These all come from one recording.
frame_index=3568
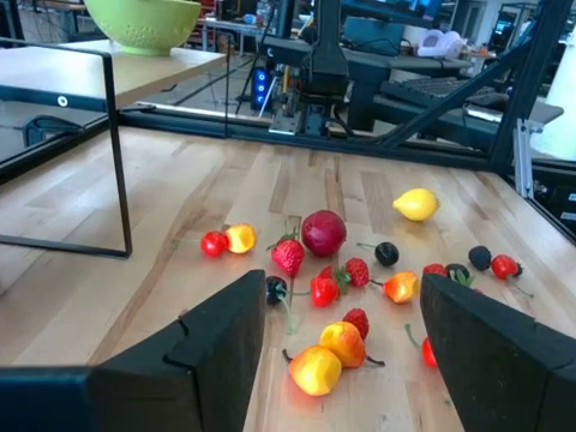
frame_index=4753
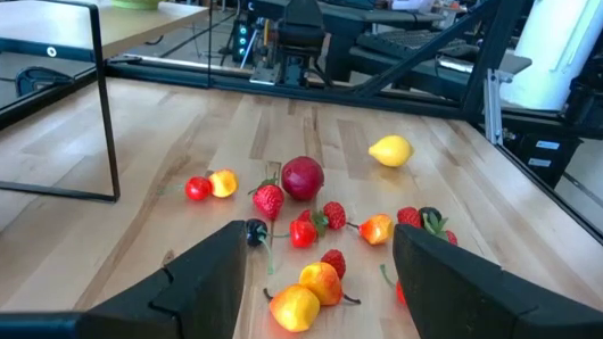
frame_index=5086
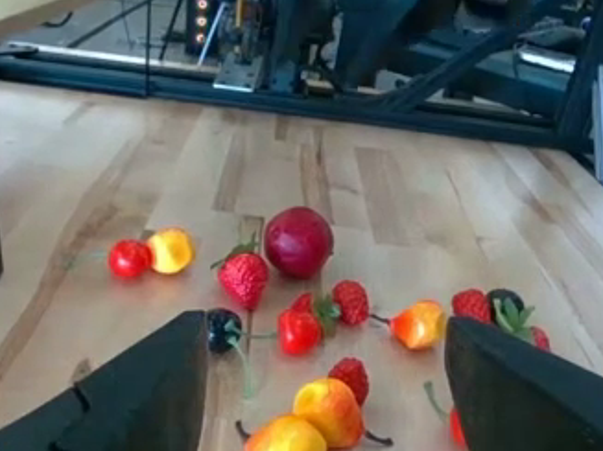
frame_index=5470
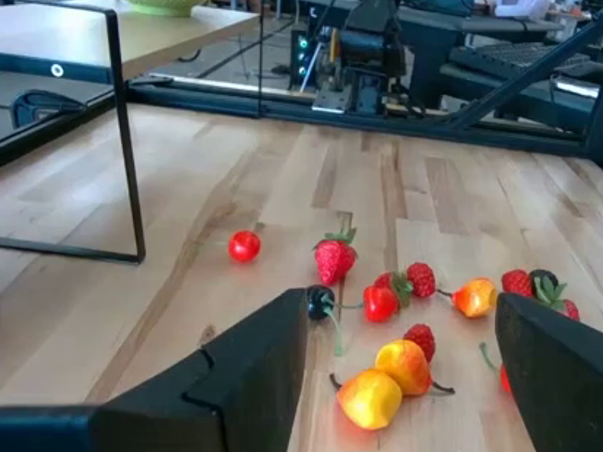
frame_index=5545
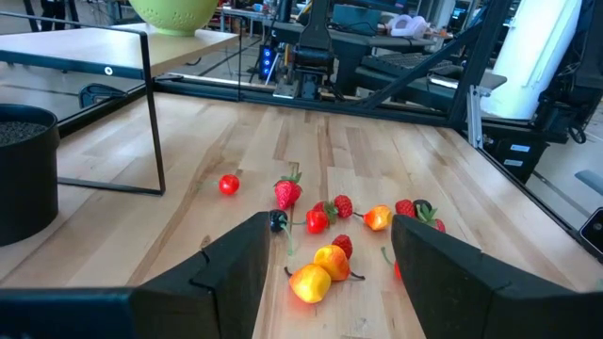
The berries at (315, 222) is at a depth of 13.5in.
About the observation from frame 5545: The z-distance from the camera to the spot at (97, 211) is 13.2in.
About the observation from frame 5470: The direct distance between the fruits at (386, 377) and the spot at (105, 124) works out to 20.5in.
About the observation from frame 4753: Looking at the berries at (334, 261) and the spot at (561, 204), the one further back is the spot at (561, 204).
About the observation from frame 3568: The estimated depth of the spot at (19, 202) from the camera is 17.8in.
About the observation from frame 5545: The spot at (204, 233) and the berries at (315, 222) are 4.8in apart.
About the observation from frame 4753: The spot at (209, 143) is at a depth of 20.0in.
